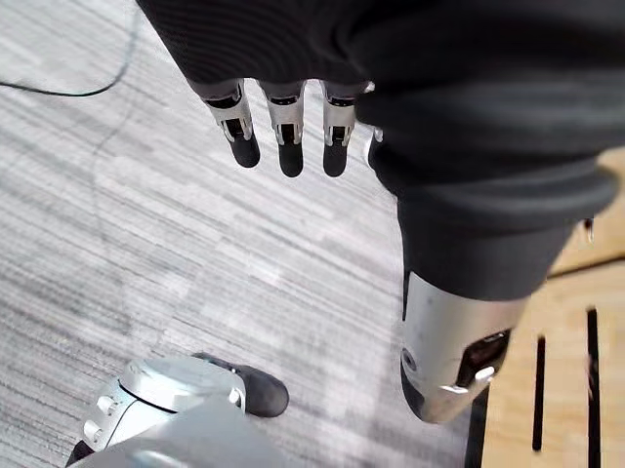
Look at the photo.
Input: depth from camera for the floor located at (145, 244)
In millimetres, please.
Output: 584
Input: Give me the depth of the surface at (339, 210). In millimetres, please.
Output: 747
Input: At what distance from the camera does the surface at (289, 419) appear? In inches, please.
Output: 21.2
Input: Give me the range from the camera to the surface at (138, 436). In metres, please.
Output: 0.189
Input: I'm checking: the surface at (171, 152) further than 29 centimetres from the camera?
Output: Yes.
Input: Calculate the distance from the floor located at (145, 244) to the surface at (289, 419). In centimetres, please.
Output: 43.6
